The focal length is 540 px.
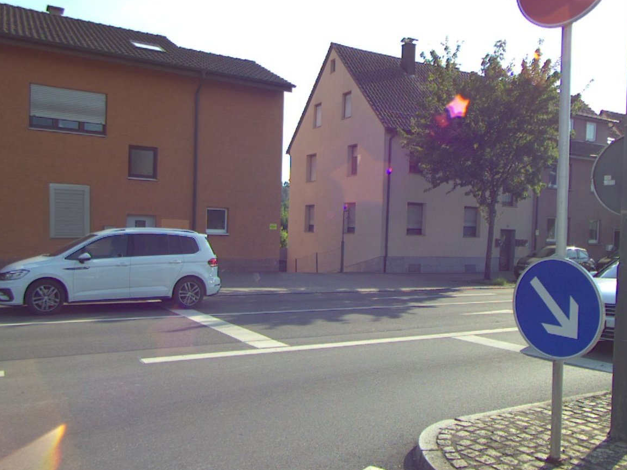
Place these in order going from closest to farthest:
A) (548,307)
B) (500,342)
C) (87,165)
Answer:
(548,307), (500,342), (87,165)

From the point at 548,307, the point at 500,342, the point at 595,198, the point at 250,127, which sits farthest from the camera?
the point at 250,127

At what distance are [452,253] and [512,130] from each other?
24.9 ft

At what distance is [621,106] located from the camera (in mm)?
3629

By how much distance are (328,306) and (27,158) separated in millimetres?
11001

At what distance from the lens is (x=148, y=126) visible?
729 inches

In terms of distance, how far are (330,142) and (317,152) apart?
1345 millimetres

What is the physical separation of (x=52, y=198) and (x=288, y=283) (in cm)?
1049

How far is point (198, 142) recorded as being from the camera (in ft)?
63.8

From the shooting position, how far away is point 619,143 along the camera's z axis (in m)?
3.84

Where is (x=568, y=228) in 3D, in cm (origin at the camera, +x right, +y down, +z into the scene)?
(1374, -33, 2948)

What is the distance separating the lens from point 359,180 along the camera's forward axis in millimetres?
24519

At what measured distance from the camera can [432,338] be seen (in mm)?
8414

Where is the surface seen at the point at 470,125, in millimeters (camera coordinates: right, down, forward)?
(5525, -3691, 19248)

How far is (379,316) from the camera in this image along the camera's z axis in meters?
10.7

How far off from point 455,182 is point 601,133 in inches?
601

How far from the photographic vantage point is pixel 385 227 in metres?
23.5

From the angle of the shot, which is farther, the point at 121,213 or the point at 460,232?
the point at 460,232

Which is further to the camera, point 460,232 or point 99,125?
point 460,232

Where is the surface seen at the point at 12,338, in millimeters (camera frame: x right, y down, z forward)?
(-4205, 1383, 7355)

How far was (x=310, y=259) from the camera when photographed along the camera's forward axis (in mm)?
28548

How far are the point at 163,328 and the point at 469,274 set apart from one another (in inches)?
697

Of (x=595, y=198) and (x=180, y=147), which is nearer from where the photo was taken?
(x=595, y=198)
